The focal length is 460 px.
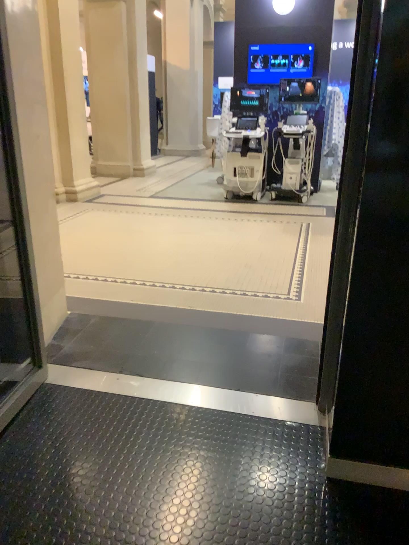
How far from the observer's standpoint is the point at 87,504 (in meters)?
1.61

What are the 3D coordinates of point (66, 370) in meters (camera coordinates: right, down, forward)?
(-0.70, 0.53, 2.32)

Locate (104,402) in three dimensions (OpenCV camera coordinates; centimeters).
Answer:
(-46, 63, 211)

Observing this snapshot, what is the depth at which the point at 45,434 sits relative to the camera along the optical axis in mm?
1921

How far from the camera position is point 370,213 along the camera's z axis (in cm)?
136

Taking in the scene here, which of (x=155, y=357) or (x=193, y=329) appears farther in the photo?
(x=193, y=329)

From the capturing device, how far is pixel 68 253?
426 cm

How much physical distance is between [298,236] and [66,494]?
365 centimetres

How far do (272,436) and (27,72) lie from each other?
2126 millimetres

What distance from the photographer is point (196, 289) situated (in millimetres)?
3412

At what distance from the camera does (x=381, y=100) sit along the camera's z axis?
1.27 meters

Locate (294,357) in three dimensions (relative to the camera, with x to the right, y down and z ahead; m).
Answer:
(0.49, 0.50, 2.50)

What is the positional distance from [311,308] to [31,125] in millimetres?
2049

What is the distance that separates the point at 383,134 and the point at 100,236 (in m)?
3.86

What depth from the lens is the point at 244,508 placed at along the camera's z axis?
1580 mm

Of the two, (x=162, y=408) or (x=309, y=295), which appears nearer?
(x=162, y=408)

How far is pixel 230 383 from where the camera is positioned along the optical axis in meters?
2.26

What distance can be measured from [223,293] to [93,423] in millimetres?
1571

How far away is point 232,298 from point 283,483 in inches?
66.6

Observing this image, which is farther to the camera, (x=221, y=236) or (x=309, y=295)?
(x=221, y=236)

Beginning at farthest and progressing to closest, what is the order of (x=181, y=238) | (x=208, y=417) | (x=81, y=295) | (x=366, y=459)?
(x=181, y=238) → (x=81, y=295) → (x=208, y=417) → (x=366, y=459)

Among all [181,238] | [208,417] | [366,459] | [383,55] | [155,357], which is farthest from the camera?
[181,238]

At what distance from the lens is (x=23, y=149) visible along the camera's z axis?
92.6 inches
